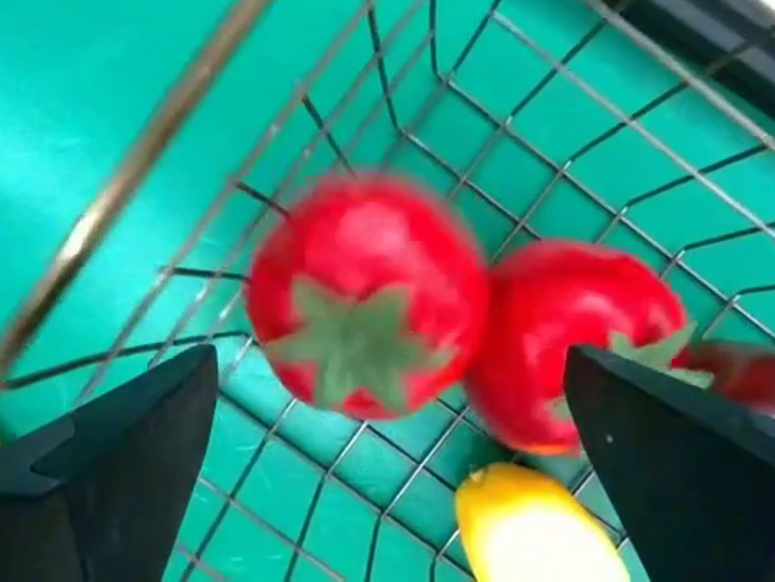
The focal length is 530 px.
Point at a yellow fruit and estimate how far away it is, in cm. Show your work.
Position in the image: (533, 538)
Opposite edges: (459, 522), (598, 522)
Size in the image = 598 − 459 = 139 px
Real size ≈ 4.6 cm
Depth = focal length × real size ÷ size in the image = 530 × 4.6 ÷ 139 = 17.5 cm
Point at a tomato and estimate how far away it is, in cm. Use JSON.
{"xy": [366, 300], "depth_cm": 12.4}
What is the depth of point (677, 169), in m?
0.205
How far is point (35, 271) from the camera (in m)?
0.214
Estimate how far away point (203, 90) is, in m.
0.086
